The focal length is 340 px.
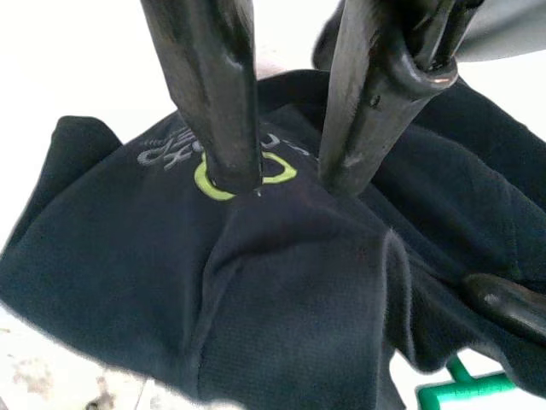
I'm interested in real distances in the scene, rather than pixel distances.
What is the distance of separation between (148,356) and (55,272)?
4.4 cm

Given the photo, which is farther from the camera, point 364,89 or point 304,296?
point 304,296

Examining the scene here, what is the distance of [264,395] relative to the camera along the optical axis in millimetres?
77

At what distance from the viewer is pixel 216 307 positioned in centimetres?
8.9

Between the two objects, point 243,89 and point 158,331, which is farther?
point 158,331

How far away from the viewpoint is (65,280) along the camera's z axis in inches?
4.23

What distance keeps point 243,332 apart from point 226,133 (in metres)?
0.047

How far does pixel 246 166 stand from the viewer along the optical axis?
0.083 m

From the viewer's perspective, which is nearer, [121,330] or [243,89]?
[243,89]

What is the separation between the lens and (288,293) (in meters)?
0.087

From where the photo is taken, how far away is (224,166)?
0.274ft

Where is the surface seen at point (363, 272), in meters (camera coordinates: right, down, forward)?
(0.023, 0.015, 0.087)

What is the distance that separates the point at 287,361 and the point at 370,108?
58 millimetres

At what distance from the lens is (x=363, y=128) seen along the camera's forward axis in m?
0.070

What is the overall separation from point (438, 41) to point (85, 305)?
0.113 m

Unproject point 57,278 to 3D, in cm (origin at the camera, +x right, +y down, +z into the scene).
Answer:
(-6.9, 2.1, 10.7)

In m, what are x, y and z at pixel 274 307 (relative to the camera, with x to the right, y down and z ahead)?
(0.000, 0.023, 0.085)

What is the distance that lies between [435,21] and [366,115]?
19mm

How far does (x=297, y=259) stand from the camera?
0.093 meters

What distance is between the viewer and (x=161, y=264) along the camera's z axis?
0.107 meters

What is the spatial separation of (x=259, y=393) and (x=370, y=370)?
0.026m
